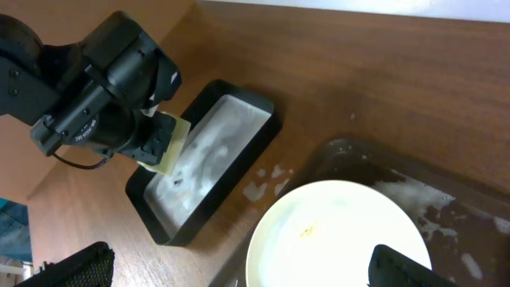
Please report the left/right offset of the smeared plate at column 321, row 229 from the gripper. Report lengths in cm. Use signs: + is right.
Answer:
9.5
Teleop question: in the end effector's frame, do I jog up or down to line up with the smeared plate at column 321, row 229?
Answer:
down
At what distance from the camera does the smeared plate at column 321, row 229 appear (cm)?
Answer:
32.6
